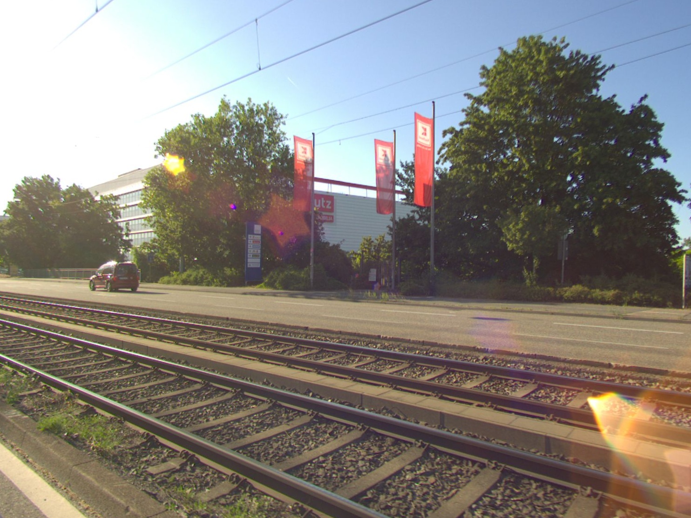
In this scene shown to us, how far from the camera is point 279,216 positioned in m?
37.2

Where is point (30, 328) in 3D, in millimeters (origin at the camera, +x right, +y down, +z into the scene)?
(-8699, 1856, 12521)

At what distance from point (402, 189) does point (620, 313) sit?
18603 mm

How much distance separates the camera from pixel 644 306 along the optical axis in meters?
17.8

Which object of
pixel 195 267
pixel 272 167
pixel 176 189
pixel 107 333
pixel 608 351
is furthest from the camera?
pixel 195 267

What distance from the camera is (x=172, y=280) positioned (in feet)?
135

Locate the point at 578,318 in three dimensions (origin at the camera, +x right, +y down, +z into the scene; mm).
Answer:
(7909, 1954, 16152)

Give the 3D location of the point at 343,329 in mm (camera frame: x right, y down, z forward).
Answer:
(-54, 1757, 11904)

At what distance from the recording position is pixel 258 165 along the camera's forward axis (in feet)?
116

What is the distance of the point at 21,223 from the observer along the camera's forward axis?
2713 inches

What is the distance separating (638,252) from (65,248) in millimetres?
68899

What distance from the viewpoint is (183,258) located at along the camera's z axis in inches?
1522

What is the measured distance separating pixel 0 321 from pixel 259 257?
70.9 feet

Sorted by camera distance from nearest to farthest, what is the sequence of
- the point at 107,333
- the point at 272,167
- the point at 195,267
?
the point at 107,333
the point at 272,167
the point at 195,267

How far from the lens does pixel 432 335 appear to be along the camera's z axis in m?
10.8

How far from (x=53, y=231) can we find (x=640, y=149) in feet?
250

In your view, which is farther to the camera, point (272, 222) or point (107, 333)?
point (272, 222)

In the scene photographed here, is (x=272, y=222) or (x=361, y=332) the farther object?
(x=272, y=222)

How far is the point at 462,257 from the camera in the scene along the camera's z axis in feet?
87.6

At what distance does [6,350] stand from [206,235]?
35.8 m

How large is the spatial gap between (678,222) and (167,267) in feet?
124

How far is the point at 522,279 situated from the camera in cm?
2579

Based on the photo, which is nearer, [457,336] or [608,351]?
[608,351]
